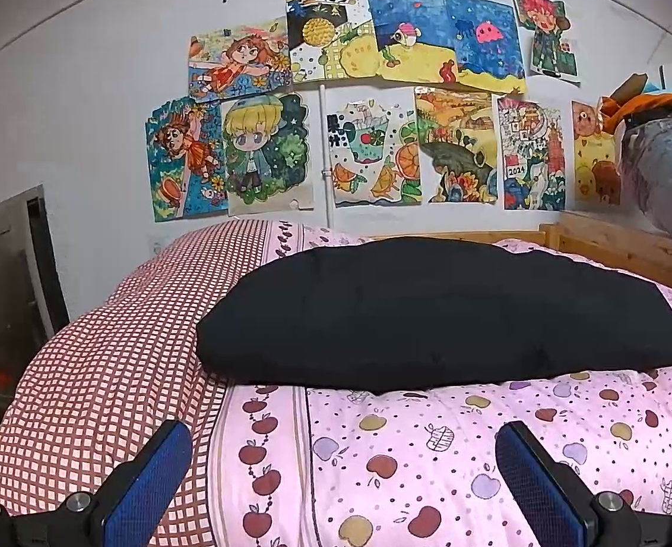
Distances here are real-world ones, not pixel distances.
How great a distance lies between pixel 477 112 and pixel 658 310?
2.867 feet

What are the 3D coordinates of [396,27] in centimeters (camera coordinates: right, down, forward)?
(17.4, -74.9, 92.2)

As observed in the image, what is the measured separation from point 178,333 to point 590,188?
4.410 ft

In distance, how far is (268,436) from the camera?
24.7 centimetres

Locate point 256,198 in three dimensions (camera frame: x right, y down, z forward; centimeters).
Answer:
(-22.9, -21.9, 103.4)

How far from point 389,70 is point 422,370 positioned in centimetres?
95.1

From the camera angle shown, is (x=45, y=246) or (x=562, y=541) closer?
(x=562, y=541)

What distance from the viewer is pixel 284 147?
100.3cm

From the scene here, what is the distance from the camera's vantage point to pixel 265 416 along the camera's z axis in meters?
0.268

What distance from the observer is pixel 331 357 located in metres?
0.297

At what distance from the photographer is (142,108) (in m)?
0.950

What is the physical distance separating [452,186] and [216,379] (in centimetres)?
93.4

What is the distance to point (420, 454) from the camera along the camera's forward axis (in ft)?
0.715

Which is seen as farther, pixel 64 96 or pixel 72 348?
pixel 64 96

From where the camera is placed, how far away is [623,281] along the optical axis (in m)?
0.362

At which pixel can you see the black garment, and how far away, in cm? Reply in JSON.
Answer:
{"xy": [438, 311], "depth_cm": 30.7}

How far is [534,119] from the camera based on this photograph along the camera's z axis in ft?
3.308
